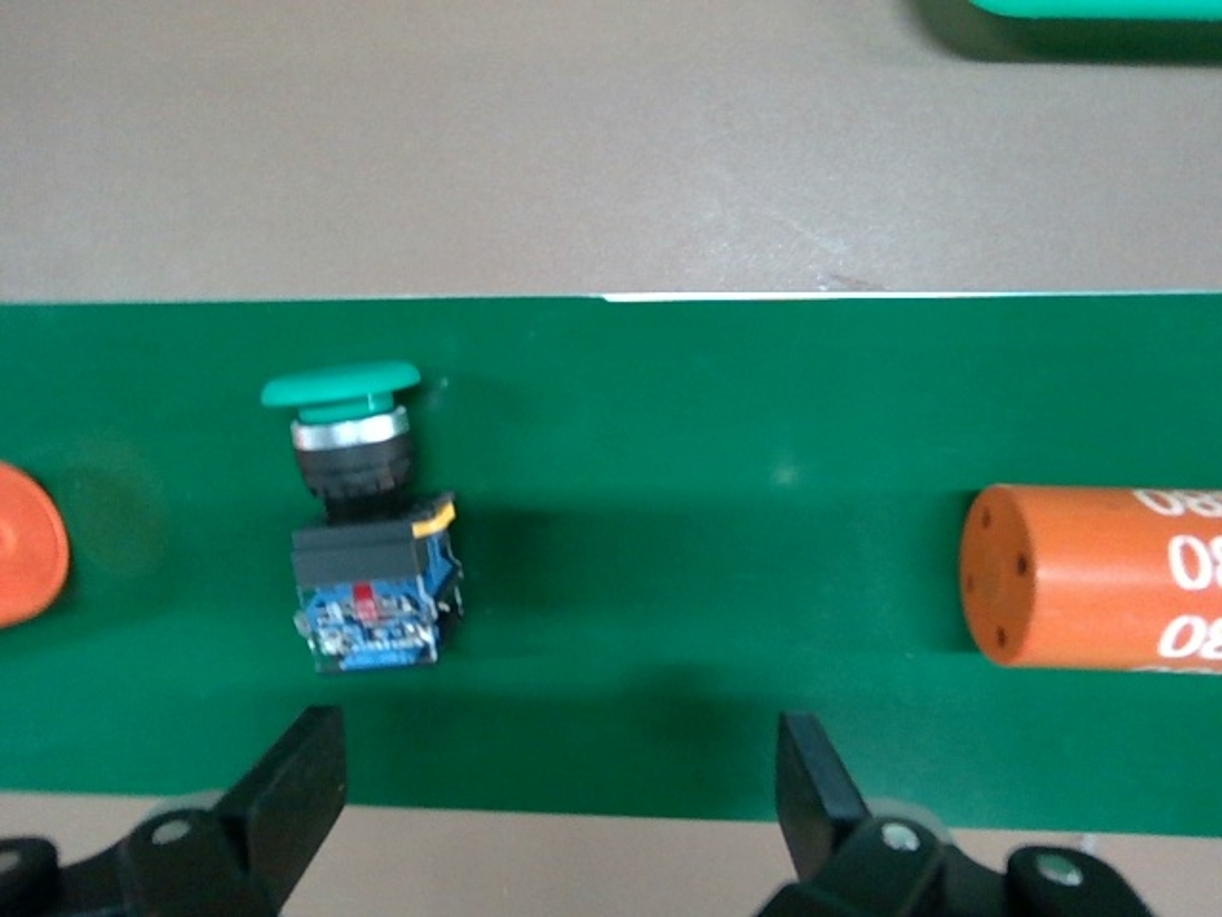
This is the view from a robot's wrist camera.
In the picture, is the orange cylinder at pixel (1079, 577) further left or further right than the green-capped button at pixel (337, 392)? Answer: right
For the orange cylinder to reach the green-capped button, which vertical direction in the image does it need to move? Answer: up
